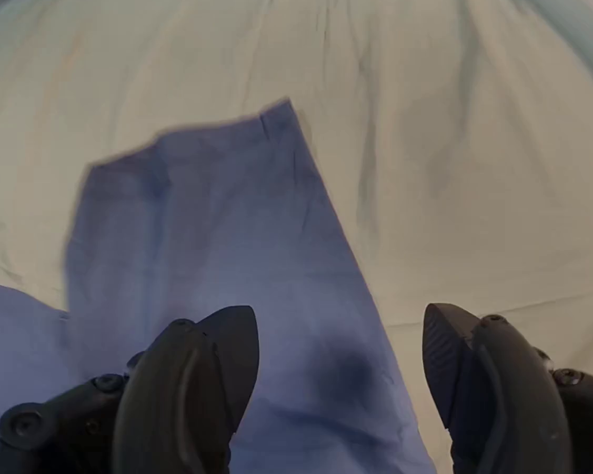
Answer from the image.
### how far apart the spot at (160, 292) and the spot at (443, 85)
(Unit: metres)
Roughly 0.241 metres.

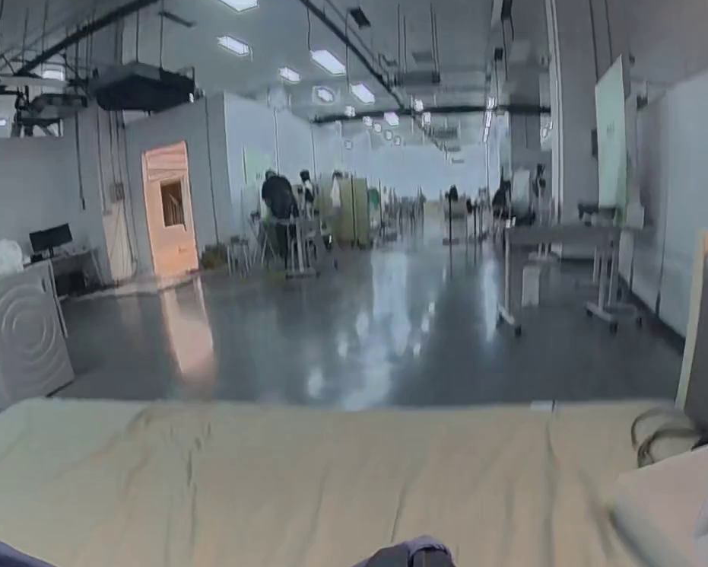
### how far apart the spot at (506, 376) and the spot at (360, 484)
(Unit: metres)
Roughly 1.731 metres.

